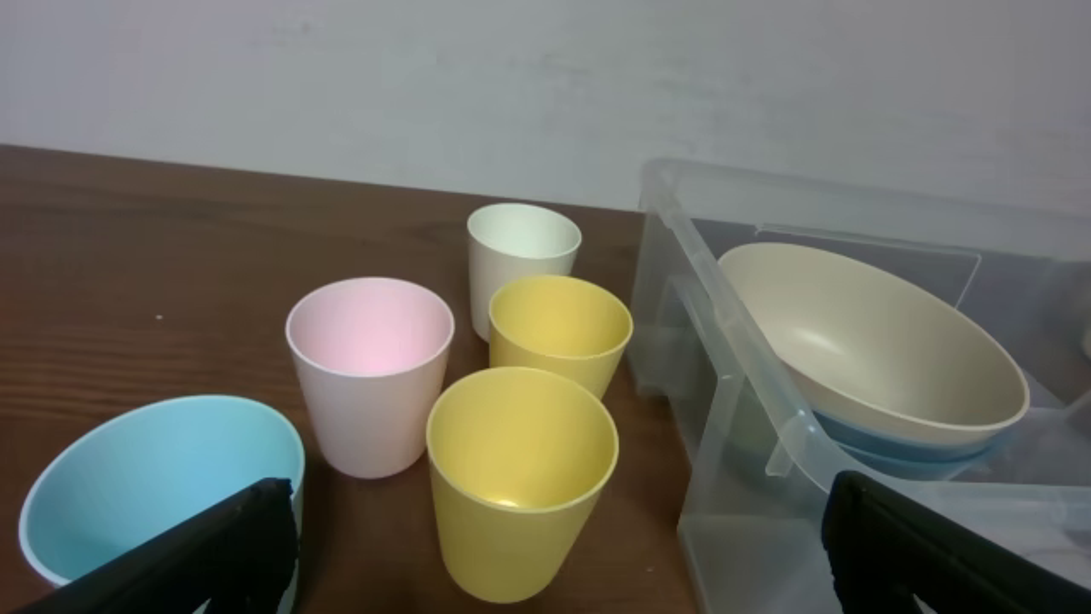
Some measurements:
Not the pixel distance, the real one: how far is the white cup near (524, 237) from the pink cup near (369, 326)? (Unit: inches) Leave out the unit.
5.4
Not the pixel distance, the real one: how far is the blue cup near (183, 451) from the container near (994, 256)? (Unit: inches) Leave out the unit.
21.1
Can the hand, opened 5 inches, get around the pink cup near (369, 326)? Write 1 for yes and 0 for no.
1
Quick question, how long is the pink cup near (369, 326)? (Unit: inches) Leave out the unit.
3.9
